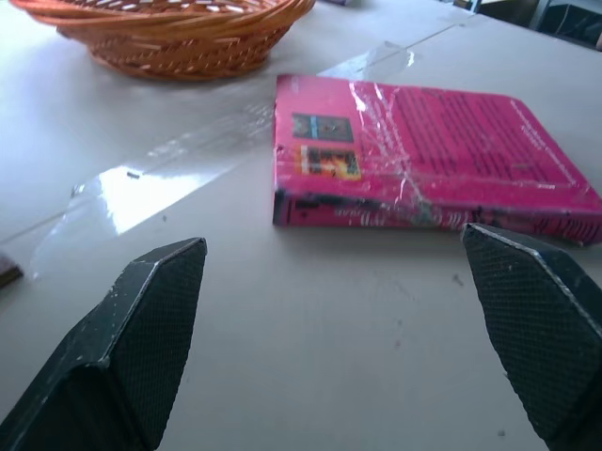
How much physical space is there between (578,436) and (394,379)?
0.308 feet

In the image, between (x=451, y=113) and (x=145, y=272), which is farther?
(x=451, y=113)

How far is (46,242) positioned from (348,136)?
0.574 feet

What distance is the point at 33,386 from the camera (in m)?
0.054

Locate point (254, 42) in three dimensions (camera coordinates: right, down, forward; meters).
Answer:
(-0.037, -0.148, 0.296)

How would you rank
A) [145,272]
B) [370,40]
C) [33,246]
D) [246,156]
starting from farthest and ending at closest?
[370,40] > [246,156] > [33,246] > [145,272]

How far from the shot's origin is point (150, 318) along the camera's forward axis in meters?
0.067

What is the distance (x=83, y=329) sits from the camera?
0.200 ft

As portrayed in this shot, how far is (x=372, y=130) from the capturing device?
9.42 inches

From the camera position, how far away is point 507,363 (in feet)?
0.263

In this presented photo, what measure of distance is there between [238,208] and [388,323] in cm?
10.1

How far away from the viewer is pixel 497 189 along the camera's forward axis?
0.695 ft

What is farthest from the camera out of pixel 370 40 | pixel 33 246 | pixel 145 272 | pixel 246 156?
pixel 370 40

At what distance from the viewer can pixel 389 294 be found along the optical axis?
0.593 feet

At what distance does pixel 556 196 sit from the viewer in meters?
0.214

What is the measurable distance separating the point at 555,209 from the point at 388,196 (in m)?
0.097

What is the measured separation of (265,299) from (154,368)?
0.105 m

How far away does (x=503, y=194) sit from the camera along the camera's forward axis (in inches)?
8.23

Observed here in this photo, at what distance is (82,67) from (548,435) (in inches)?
14.77

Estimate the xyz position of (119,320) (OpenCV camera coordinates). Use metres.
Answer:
(-0.030, 0.016, 0.061)

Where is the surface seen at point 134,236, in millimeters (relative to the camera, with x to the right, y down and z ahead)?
(-85, 5, 189)
